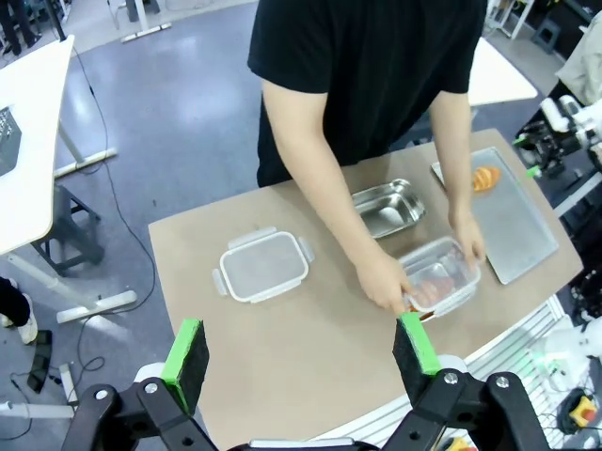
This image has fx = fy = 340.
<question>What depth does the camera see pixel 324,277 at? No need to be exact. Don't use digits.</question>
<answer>Seventy-eight centimetres</answer>
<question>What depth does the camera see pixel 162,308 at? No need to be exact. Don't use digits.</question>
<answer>One hundred fifty-eight centimetres</answer>
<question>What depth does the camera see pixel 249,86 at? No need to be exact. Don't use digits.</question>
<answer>Two hundred thirty-two centimetres</answer>
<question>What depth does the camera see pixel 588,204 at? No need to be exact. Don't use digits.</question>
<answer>Two hundred six centimetres</answer>
